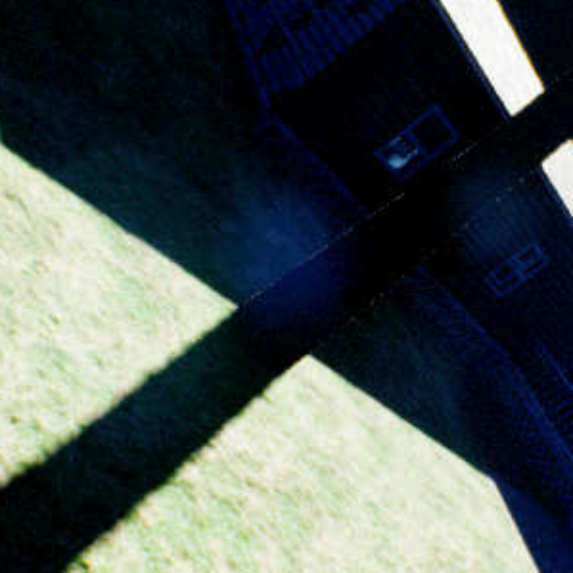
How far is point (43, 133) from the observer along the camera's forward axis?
21.6 feet

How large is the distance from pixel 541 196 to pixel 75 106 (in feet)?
34.0

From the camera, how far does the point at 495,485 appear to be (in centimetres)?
1155

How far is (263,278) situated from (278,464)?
3.25m

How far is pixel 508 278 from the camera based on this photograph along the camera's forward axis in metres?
18.0

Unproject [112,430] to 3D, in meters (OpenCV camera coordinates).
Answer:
(-1.16, 0.98, 4.74)

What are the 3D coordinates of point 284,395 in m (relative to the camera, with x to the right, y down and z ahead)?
(0.04, 1.19, 7.11)

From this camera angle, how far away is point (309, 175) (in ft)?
40.4

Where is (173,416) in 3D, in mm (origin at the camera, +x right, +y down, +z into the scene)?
(-851, 1028, 5362)

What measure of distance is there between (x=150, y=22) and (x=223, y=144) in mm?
2279

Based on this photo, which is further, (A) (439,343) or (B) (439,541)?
(A) (439,343)

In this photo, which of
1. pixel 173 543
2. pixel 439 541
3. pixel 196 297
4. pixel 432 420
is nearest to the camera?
pixel 173 543

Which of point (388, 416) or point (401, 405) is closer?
point (388, 416)

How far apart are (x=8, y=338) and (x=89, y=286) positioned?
43.8 inches

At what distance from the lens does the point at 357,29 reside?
10744 mm

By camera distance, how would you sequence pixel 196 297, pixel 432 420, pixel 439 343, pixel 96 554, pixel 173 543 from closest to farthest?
pixel 96 554
pixel 173 543
pixel 196 297
pixel 432 420
pixel 439 343

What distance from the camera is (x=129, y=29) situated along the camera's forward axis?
9367 mm

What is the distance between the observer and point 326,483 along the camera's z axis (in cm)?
661

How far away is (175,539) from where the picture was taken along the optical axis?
4.55 m

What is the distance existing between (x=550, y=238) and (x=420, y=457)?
7.91 meters

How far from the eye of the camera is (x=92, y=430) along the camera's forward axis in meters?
4.60

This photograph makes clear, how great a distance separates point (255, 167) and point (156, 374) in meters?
5.89

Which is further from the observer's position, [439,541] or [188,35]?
[188,35]
